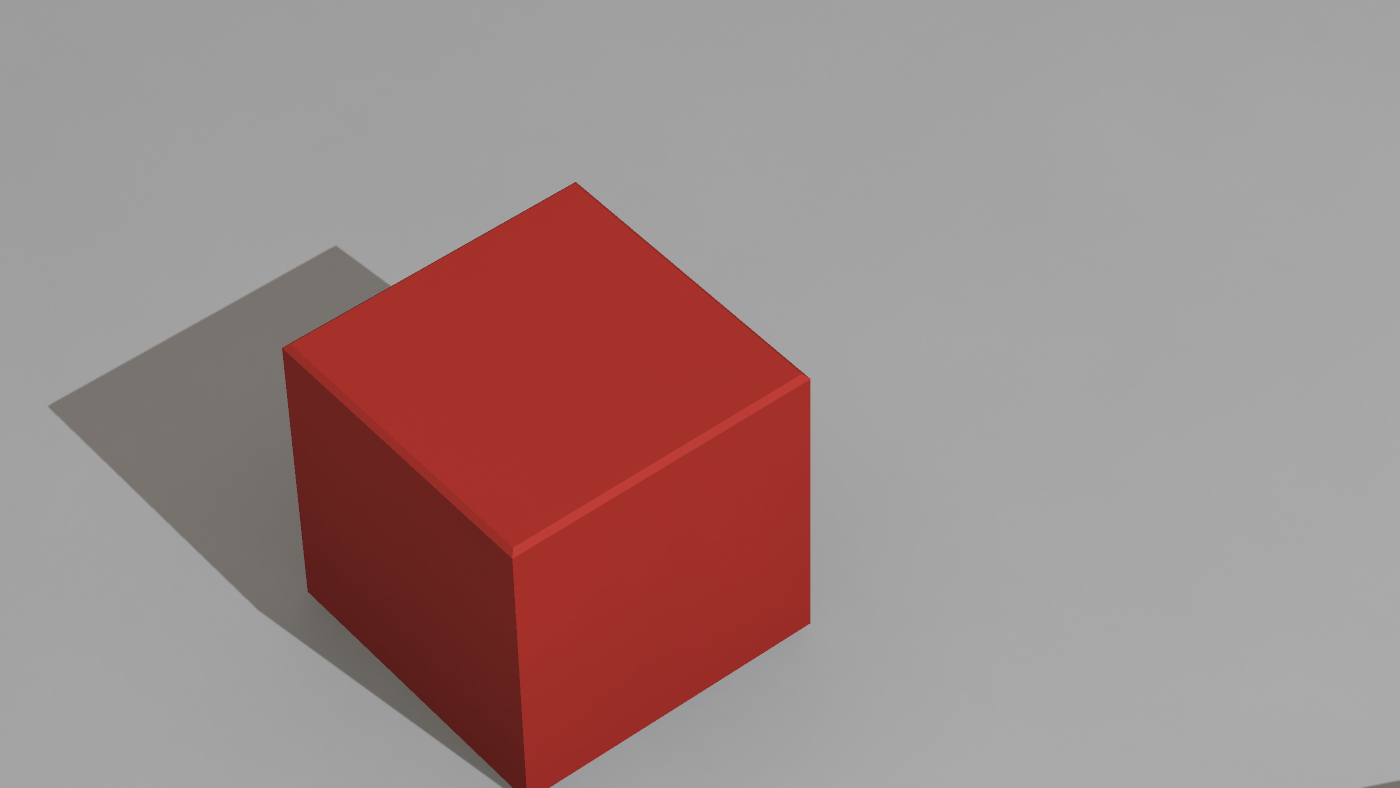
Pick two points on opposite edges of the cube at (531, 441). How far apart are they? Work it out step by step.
True span: about 7.2 cm
Endpoints: (422, 268), (692, 696)
Apparent span = sqrt((692 - 422)^2 + (696 - 268)^2) = 506 px
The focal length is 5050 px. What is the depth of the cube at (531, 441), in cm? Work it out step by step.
Distance = focal length * true span / apparent span = 5050 * 7.2 / 506 = 71.9 cm
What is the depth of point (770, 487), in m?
0.697
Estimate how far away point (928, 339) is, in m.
0.765
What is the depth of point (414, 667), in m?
0.711
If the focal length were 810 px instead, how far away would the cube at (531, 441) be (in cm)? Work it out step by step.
Distance = focal length * true span / apparent span = 810 * 7.2 / 506 = 11.5 cm
